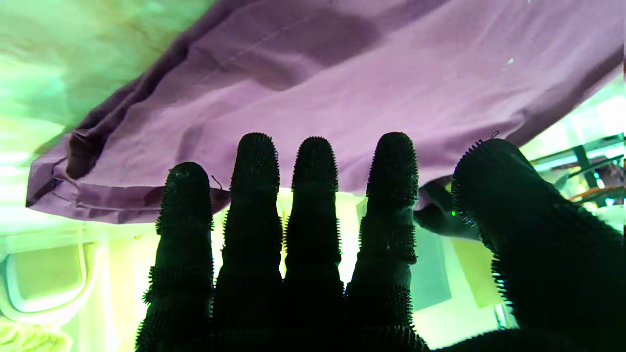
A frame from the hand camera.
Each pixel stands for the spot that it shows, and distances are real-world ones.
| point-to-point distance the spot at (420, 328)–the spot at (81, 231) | 37.3 in |
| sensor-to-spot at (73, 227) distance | 13.5 in |
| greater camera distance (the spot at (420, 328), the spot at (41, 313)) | The spot at (420, 328) |
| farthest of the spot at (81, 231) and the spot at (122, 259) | The spot at (122, 259) |
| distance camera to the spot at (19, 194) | 7.6 in |
